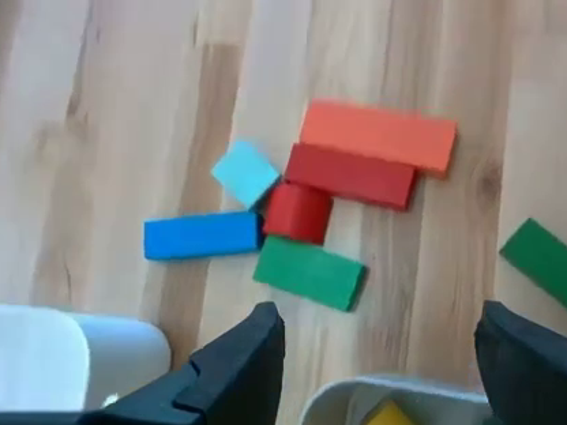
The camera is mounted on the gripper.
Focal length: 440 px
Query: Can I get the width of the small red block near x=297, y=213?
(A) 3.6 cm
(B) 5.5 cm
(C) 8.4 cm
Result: (A) 3.6 cm
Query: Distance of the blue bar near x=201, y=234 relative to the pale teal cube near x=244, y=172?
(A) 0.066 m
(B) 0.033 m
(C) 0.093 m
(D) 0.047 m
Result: (D) 0.047 m
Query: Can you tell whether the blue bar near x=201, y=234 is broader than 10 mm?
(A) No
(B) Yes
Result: (B) Yes
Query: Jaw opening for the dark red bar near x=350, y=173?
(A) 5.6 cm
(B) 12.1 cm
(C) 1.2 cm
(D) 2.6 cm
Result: (D) 2.6 cm
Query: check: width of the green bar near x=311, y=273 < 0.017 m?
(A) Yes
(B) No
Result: (B) No
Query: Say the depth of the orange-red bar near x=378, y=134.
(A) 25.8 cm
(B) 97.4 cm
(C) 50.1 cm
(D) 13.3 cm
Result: (A) 25.8 cm
